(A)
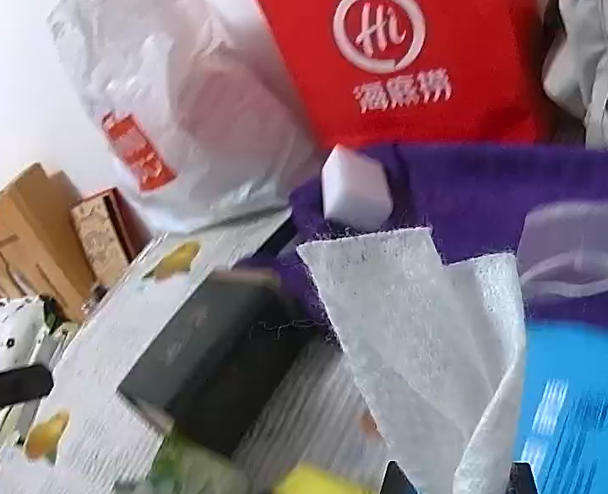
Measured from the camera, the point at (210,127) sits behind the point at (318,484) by 0.28 metres.
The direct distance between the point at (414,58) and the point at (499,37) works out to 0.08 metres.
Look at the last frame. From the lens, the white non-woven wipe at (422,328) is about 0.09 metres away.
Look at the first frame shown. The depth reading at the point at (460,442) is 0.09 metres.
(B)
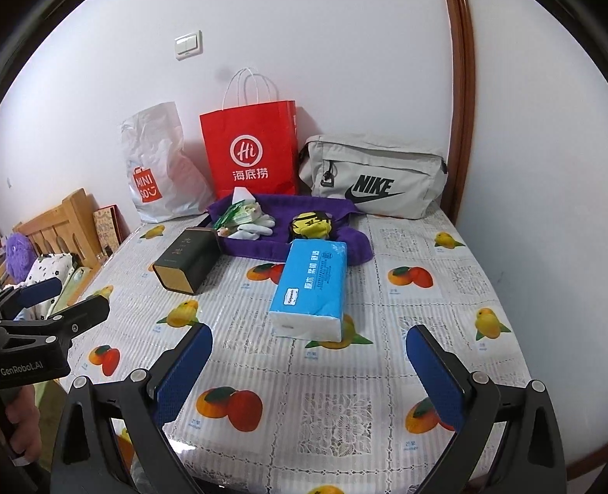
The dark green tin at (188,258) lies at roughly 0.37 metres from the camera.
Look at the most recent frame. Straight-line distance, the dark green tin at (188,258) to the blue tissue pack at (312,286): 0.22 metres.
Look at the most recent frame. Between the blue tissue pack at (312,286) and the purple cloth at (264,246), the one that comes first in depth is the blue tissue pack.
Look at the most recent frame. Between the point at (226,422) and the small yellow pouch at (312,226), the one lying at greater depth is the small yellow pouch at (312,226).
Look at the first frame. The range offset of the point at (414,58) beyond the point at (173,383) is 0.13 metres.
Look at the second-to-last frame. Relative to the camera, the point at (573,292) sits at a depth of 0.28 metres.
